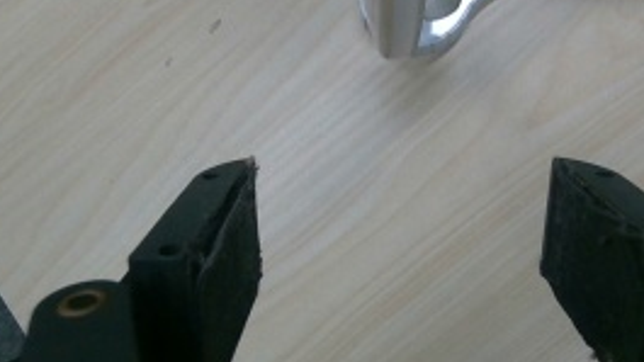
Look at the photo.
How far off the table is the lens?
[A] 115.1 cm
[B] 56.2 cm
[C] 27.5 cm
C

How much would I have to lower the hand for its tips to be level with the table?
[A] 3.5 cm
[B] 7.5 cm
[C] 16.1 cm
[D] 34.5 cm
C

